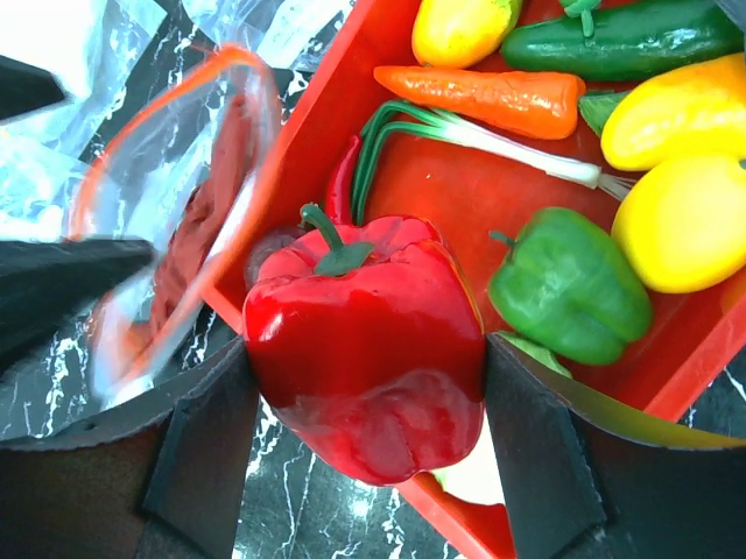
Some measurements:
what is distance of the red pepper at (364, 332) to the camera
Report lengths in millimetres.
117 mm
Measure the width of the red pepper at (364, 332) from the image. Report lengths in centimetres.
6.7 cm
